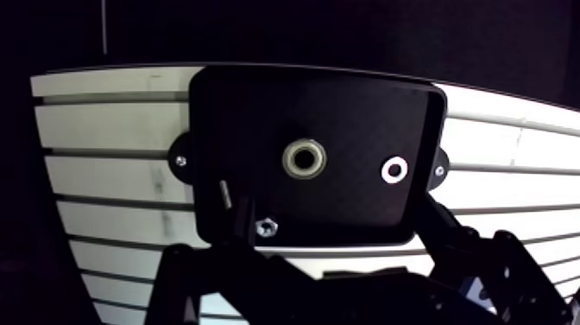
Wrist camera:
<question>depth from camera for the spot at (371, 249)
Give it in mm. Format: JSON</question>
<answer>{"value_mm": 321}</answer>
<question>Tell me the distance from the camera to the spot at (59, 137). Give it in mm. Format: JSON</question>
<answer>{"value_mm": 258}</answer>
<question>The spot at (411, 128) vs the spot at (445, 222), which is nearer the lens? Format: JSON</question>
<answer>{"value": "spot at (445, 222)"}</answer>
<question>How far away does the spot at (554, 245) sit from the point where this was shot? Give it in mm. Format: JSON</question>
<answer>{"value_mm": 337}</answer>
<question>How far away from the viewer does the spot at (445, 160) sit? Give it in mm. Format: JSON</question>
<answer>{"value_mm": 268}</answer>
